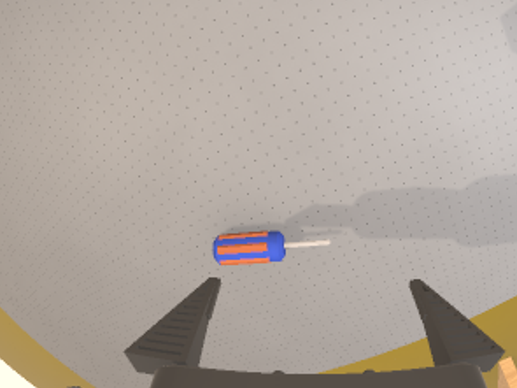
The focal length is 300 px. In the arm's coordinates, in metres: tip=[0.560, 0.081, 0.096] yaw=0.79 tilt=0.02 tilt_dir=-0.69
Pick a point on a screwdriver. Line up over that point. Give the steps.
Screwdriver: at (254, 248)
Spot straight below the gripper: (313, 228)
Offset right in the picture ≈ -0.038 m
Offset up in the picture ≈ -0.003 m
Picture right, in the arm's axes = (cos(yaw), sin(yaw)) = (cos(0.79), sin(0.79)) = (0.704, 0.710)
Picture up, in the arm's axes = (-sin(yaw), cos(yaw)) = (-0.710, 0.704)
Move = offset right × picture right + offset up × picture up = -0.038 × (0.704, 0.710) + (-0.003) × (-0.710, 0.704) = (-0.025, -0.029) m
Goal = tip + move = (0.560, 0.081) + (-0.025, -0.029) = (0.535, 0.052) m
Distance to move = √((-0.025)² + (-0.029)²) = 0.038 m
Lined up already (within 0.02 m)? 0.038 ≥ 0.02, so no
